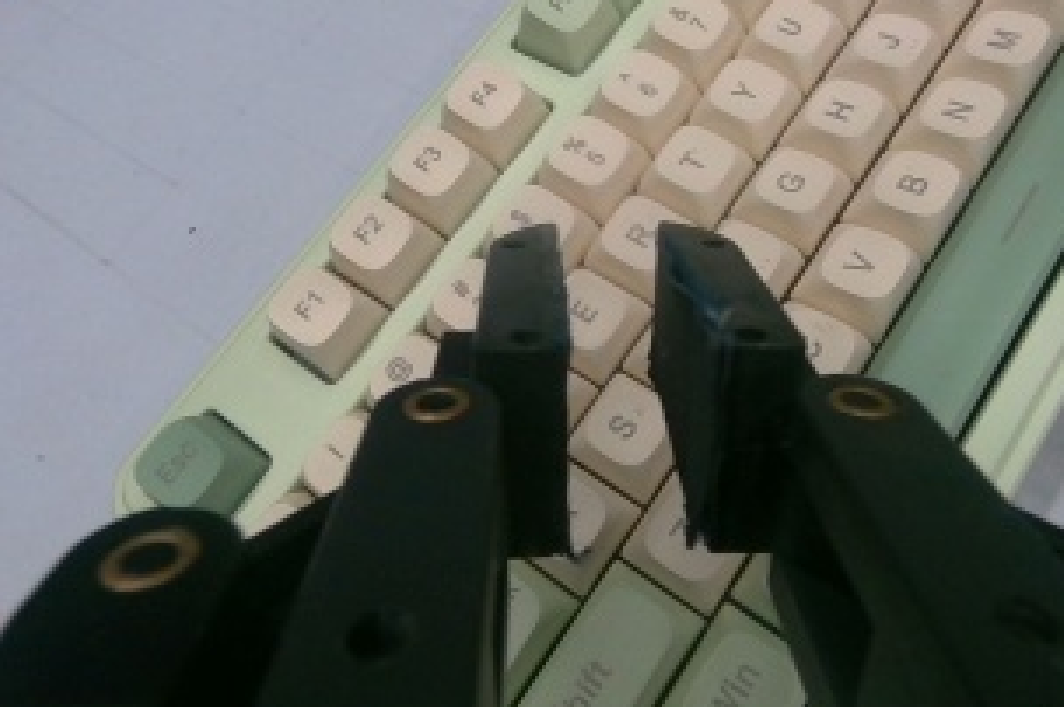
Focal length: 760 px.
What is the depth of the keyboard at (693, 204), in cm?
15.4
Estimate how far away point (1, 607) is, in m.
0.18
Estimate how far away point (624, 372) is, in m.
0.14
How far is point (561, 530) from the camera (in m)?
0.09
